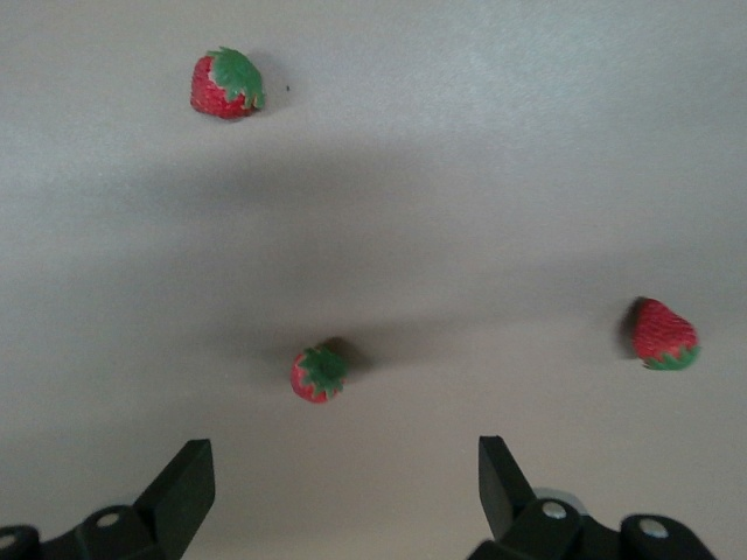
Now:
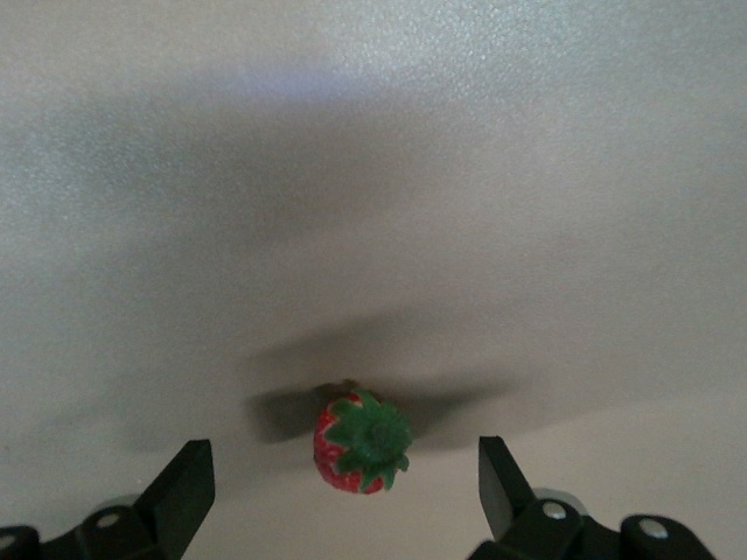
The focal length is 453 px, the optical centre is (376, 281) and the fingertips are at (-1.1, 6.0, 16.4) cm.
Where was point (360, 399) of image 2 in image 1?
[319, 349]
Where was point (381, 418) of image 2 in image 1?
[329, 359]
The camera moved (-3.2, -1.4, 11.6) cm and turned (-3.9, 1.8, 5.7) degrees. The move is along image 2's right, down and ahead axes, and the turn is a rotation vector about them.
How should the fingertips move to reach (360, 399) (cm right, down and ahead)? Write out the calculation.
In image 1: (319, 349)
Lens distortion: small
Corrected for the turn = (319, 349) rotated by (3.9, -1.8, -5.7) degrees = (311, 324)
Parallax in y = 324 - 399 = -75 px
Pixels from centre = 324 - 281 = 43 px
Depth = (focal length * move down - pixels from centre * move ahead) / parallax = (453 * (-1.4) - 43 * 11.6) / (-75) = (-634.2 - 498.8) / (-75) = -1133 / (-75) = 15.1 cm
Right of the camera = (x - centre x) * depth / focal length = (360 - 376) * 15.1 / 453 = -0.5 cm
Down from the camera = (y - centre y) * depth / focal length = (399 - 281) * 15.1 / 453 = 3.9 cm
From the fingertips = (right, down, depth) - fingertips = (-0.5, 3.9, 15.1) - (-1.1, 6.0, 16.4) = (0.6, -2.1, -1.3) cm
Between the fingers? no
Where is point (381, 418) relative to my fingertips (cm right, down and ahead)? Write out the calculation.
In image 1: (329, 359)
Lens distortion: small
Corrected for the turn = (329, 359) rotated by (3.9, -1.8, -5.7) degrees = (322, 333)
Parallax in y = 333 - 418 = -85 px
Pixels from centre = 333 - 281 = 52 px
Depth = (focal length * move down - pixels from centre * move ahead) / parallax = (453 * (-1.4) - 52 * 11.6) / (-85) = (-634.2 - 603.2) / (-85) = -1237.4 / (-85) = 14.6 cm
Right of the camera = (x - centre x) * depth / focal length = (381 - 376) * 14.6 / 453 = 0.2 cm
Down from the camera = (y - centre y) * depth / focal length = (418 - 281) * 14.6 / 453 = 4.4 cm
From the fingertips = (right, down, depth) - fingertips = (0.2, 4.4, 14.6) - (-1.1, 6.0, 16.4) = (1.3, -1.6, -1.8) cm
Between the fingers? maybe
